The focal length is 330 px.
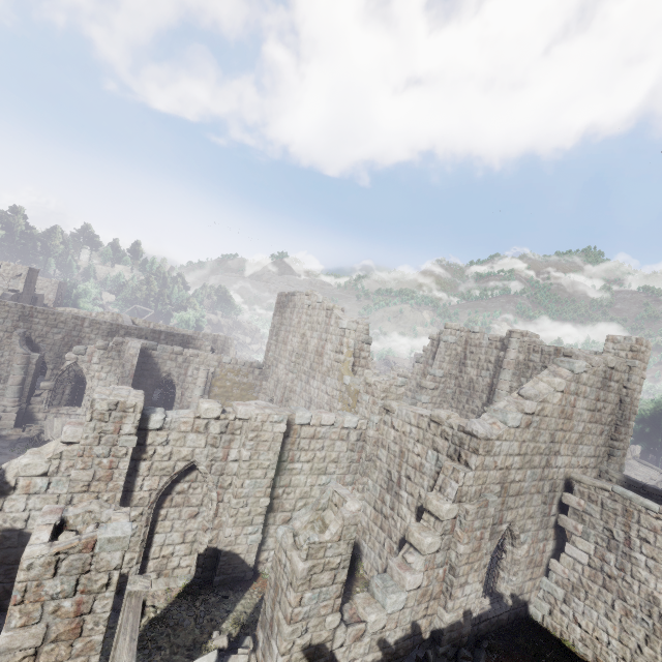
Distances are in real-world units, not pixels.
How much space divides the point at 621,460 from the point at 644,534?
200 inches

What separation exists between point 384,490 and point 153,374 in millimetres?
17590

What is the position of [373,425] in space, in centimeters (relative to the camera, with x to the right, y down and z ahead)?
(182, 401, 1401)

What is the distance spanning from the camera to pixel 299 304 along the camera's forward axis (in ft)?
76.2

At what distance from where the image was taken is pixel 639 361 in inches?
573

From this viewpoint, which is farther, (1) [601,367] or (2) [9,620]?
(1) [601,367]

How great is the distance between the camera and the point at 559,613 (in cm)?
1207

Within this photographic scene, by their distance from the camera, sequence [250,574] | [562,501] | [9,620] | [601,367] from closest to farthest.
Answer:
[9,620] → [250,574] → [562,501] → [601,367]

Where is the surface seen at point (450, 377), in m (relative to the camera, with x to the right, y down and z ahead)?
(8.17, 3.15, 22.64)

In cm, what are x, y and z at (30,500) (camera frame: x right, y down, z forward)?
(-806, 453, 888)

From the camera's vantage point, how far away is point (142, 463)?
10125 millimetres

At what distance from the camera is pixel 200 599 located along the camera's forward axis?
1056cm

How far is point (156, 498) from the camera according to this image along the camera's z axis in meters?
10.5

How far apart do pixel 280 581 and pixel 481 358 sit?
58.8 ft

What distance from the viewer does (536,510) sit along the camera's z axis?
12.3 meters

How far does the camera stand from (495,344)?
20.6m

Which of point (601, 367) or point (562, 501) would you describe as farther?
point (601, 367)

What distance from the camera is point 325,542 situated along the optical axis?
720cm

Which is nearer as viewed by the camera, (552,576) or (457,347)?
(552,576)

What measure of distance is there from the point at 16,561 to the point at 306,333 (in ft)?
52.9

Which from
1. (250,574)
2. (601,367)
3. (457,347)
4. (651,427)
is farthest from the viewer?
(651,427)

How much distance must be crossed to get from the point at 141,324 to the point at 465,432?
3370cm

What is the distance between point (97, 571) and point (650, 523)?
1510 cm
